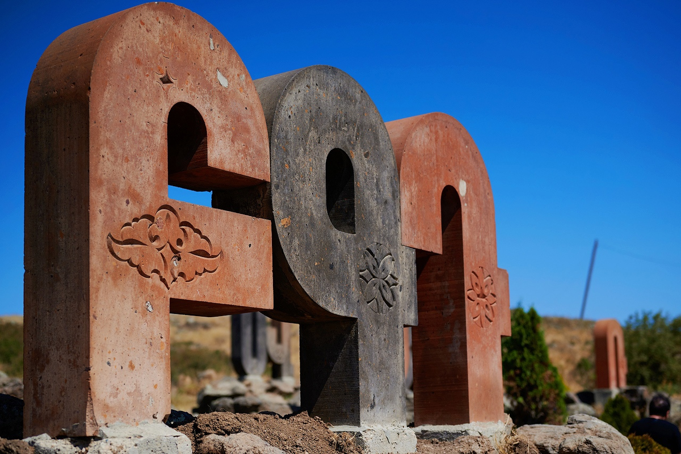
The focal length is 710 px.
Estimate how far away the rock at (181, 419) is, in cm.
474.2
